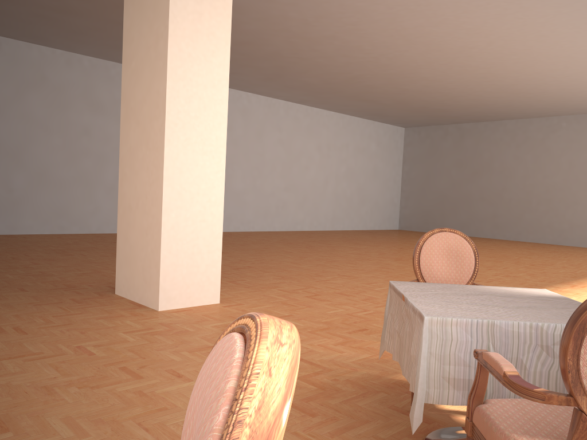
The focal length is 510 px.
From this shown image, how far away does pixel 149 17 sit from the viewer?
4618 mm

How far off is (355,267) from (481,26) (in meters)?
4.43

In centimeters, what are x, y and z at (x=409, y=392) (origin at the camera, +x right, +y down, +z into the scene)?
(65, 94, 287)

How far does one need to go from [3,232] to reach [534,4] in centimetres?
1052

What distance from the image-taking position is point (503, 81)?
38.7 feet

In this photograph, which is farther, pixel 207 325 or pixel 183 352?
pixel 207 325

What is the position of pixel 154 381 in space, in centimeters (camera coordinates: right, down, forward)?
(-78, 87, 285)

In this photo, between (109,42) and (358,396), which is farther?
(109,42)

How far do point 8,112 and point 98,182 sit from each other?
7.61 feet

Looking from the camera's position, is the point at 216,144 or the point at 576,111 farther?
the point at 576,111

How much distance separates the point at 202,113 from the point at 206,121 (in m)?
0.08

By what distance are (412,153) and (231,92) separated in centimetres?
845

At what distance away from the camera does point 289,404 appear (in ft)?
1.50

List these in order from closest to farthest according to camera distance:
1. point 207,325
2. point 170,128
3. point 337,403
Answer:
point 337,403 → point 207,325 → point 170,128

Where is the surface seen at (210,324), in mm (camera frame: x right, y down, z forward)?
(-676, 803, 4146)

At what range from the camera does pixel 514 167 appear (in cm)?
1682

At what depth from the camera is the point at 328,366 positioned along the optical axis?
325 cm

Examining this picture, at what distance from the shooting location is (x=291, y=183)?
52.4 feet

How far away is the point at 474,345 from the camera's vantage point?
69.4 inches

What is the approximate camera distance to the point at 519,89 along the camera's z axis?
1255cm

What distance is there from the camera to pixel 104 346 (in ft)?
11.2

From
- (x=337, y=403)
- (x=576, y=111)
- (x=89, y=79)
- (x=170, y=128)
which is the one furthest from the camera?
(x=576, y=111)

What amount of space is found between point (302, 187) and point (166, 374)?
1358cm
